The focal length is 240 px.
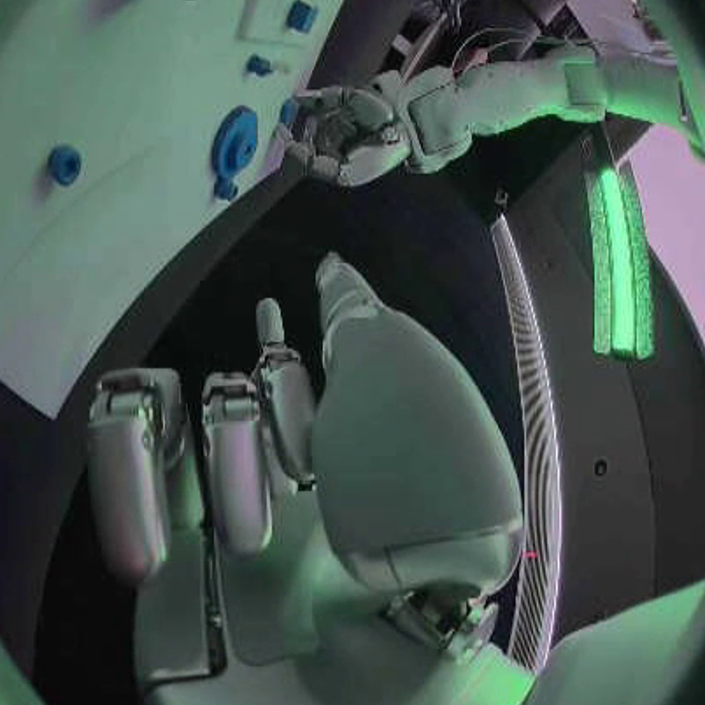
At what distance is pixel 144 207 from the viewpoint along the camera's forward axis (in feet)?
0.389

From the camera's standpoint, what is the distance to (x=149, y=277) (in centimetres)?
16.6

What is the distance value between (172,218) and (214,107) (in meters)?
0.086

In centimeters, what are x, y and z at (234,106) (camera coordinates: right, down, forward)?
(-10.1, -17.6, 14.8)

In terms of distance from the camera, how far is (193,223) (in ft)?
0.645

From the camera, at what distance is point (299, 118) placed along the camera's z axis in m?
0.288

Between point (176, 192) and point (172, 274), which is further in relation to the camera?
point (172, 274)

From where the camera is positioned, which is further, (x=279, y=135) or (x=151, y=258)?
(x=279, y=135)

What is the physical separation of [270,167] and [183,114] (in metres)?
0.218

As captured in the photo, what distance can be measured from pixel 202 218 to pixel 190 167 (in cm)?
6.8

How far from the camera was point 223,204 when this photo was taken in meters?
0.234

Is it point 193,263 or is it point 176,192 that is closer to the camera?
point 176,192

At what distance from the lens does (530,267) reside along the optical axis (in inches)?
68.34

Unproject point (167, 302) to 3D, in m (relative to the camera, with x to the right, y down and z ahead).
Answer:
(-0.224, -0.049, 0.230)

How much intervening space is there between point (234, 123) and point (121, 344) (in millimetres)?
204

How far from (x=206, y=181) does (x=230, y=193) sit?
3.0 centimetres

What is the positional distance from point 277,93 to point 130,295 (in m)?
0.229

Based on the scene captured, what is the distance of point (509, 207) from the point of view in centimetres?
212.2

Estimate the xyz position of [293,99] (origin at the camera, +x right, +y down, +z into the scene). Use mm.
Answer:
(-70, -261, 230)

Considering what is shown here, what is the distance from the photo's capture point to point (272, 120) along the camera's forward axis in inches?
8.71

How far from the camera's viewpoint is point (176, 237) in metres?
0.179
